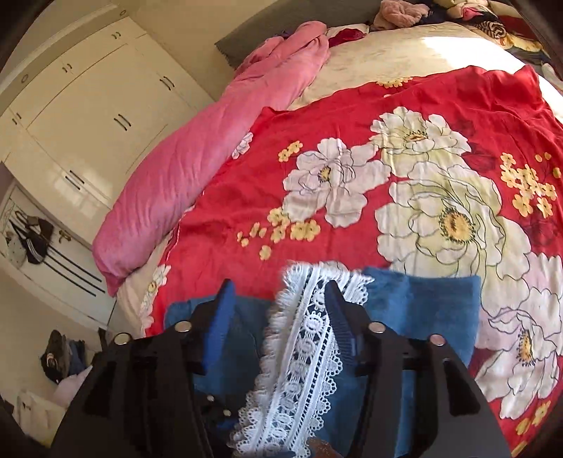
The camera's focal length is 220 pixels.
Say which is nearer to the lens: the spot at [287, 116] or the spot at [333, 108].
Of the spot at [287, 116] and the spot at [333, 108], nearest the camera position is the spot at [333, 108].
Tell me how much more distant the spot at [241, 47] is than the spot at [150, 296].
Taking the spot at [150, 296] as the reference, the spot at [241, 47] is farther away by 111.1 cm.
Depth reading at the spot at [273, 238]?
Along the camera's viewing axis, the spot at [273, 238] is 29.8 cm out.
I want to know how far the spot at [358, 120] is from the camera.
Relative to the camera, the spot at [358, 120] sits at a depth of 31.3 cm.
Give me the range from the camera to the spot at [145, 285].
The camera depth at the spot at [145, 285] is 49.7 cm.
